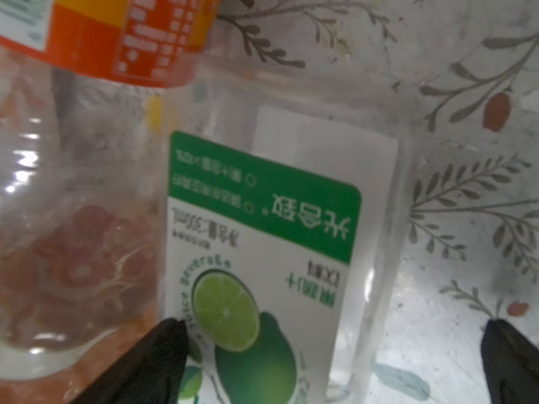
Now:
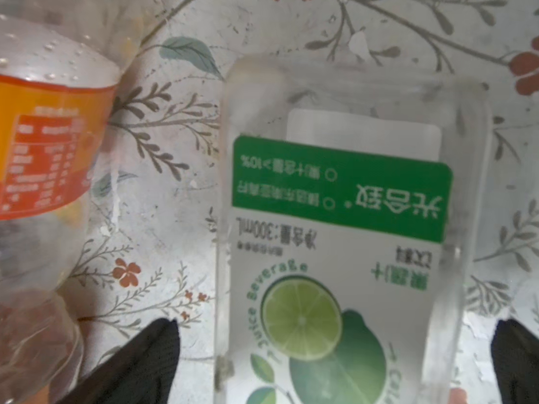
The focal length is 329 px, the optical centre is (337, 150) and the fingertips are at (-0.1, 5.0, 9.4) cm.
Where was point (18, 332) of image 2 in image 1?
[118, 248]
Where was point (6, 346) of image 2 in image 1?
[108, 261]
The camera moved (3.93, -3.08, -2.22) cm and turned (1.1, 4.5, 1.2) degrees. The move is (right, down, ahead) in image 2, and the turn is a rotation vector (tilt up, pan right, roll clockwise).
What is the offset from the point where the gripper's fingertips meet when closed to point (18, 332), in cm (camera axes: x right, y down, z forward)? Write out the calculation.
Same point in image 1: (118, 248)
Lens distortion: small
With the camera's turn undone = (118, 248) rotated by (-1.1, -4.5, -1.2) degrees = (79, 266)
Parallax in y = 266 − 332 = -66 px
Pixels from centre = 266 − 150 = 116 px
Depth = (focal length × move down − pixels from centre × move ahead) / parallax = (329 × (-3.08) − 116 × (-2.22)) / (-66) = (-1013.32 − (-257.52)) / (-66) = -755.8 / (-66) = 11.5 cm
Right of the camera ≈ -11.2 cm
Down from the camera ≈ 6.1 cm
From the fingertips = (right, down, depth) − fingertips = (-11.2, 6.1, 11.5) − (-0.1, 5.0, 9.4) = (-11.1, 1.1, 2.1) cm
Would the fingertips close on that exact spot? no
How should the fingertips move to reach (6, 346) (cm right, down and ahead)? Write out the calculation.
Same point in image 1: (108, 261)
Lens distortion: small
With the camera's turn undone = (108, 261) rotated by (-1.1, -4.5, -1.2) degrees = (68, 281)
Parallax in y = 281 − 346 = -65 px
Pixels from centre = 281 − 150 = 131 px
Depth = (focal length × move down − pixels from centre × move ahead) / parallax = (329 × (-3.08) − 131 × (-2.22)) / (-65) = (-1013.32 − (-290.82)) / (-65) = -722.5 / (-65) = 11.1 cm
Right of the camera ≈ -11.2 cm
Down from the camera ≈ 6.2 cm
From the fingertips = (right, down, depth) − fingertips = (-11.2, 6.2, 11.1) − (-0.1, 5.0, 9.4) = (-11.1, 1.2, 1.7) cm
Would the fingertips close on that exact spot? no
